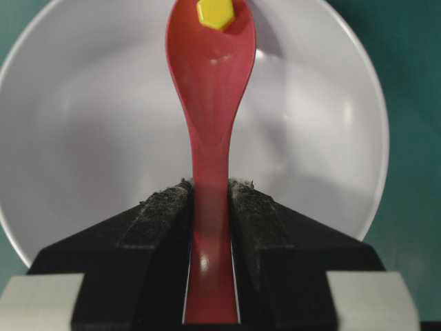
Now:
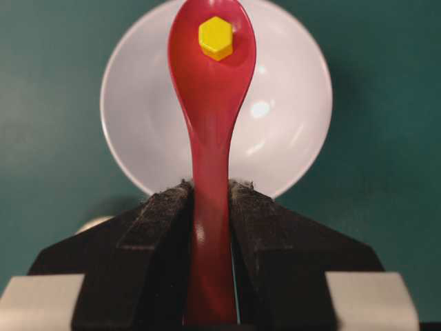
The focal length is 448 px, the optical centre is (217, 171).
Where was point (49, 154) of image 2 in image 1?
out of view
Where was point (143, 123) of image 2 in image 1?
[79, 190]
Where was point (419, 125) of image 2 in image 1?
out of view
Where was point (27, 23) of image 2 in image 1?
out of view
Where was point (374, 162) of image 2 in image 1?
[411, 228]
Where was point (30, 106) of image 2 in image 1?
out of view
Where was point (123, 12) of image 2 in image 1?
out of view
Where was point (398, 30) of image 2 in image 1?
out of view
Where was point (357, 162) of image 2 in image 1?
[388, 227]
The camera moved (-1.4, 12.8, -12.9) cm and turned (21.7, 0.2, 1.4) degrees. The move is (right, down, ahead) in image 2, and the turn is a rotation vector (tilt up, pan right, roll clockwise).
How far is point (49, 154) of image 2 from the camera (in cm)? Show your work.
Same point in image 1: out of view, so can't triangulate
Estimated depth ≈ 36.4 cm
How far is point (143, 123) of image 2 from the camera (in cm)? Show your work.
Same point in image 1: (79, 190)
Lens distortion: small
Corrected for the turn = (79, 190) rotated by (-21.7, -0.2, -1.4) degrees = (67, 376)
Disparity in y = 376 - 123 = 253 px
Pixels from centre = 376 - 171 = 205 px
Depth = (focal length · move down - pixels from centre · move ahead) / disparity = (448 · 12.8 - 205 · (-12.9)) / 253 = (5734.4 - (-2644.5)) / 253 = 8378.9 / 253 = 33.1 cm
